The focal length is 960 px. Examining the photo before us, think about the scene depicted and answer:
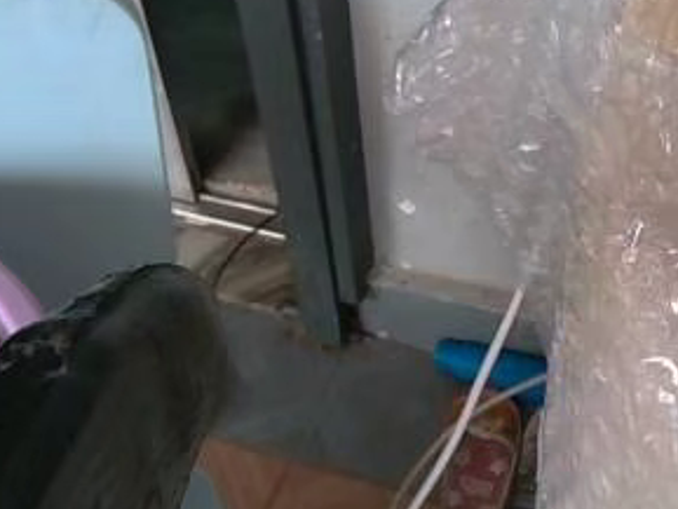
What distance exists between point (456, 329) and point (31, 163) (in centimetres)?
58.9

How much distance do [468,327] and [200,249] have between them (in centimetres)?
34.1

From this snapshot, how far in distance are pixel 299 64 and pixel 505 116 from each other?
68.4 centimetres

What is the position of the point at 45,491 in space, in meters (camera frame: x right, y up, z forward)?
(-0.019, -0.016, 0.066)

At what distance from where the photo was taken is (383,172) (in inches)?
36.58

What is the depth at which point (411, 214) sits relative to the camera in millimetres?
946

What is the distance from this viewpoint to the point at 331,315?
100.9 centimetres

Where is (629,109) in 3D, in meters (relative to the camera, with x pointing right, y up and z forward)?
(0.046, 0.023, 0.145)

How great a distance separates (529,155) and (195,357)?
0.10 metres

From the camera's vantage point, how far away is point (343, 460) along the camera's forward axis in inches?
37.85

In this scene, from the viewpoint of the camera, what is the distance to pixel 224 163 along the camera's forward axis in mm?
1195

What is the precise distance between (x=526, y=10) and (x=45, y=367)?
0.347 feet

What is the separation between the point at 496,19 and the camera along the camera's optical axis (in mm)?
159

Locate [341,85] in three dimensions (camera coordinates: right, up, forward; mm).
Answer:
(3, 152, 864)

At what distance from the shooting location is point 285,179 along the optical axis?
92.5 cm

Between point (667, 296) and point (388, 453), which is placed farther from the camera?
point (388, 453)

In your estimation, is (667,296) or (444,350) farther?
(444,350)

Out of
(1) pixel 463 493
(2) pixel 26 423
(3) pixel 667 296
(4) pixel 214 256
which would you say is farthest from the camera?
(4) pixel 214 256

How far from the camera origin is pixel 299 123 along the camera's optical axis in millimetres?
877

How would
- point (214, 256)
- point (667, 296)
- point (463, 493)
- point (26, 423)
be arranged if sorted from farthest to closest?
point (214, 256)
point (463, 493)
point (667, 296)
point (26, 423)

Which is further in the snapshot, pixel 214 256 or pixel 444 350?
pixel 214 256

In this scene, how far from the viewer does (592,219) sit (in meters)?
0.17

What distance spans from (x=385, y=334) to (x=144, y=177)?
576 millimetres
